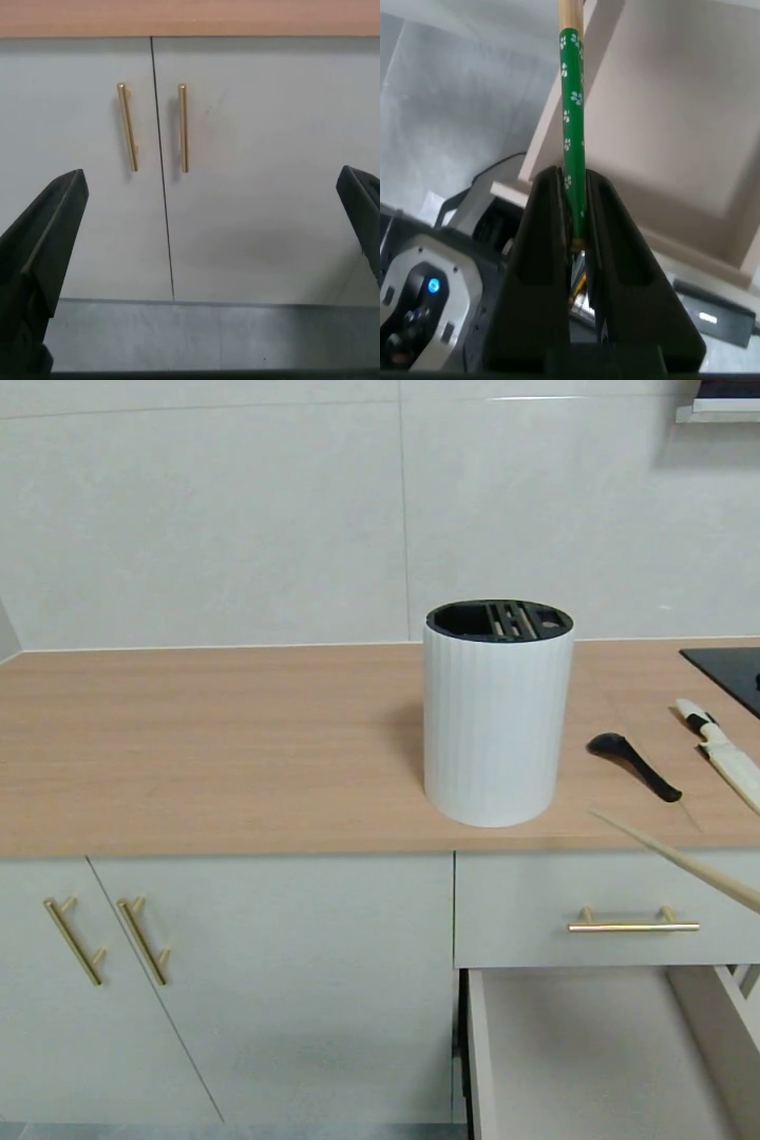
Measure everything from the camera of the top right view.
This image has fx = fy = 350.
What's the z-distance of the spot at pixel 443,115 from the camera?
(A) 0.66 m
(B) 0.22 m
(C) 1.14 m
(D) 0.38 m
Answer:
C
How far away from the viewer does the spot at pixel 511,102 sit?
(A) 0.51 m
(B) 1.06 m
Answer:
B
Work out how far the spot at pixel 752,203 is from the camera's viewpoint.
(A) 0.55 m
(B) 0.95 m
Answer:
A
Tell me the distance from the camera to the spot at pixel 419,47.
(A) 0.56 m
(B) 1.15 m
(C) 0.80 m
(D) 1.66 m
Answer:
B
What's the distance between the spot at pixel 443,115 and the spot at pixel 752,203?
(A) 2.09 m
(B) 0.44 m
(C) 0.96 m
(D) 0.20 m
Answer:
C
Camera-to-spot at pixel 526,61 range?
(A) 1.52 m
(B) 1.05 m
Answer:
B
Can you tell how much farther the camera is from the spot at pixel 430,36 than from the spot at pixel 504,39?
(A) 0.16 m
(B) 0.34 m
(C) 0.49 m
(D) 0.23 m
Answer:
D
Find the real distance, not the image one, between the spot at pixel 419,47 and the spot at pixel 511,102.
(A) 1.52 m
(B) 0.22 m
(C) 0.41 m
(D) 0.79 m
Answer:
C
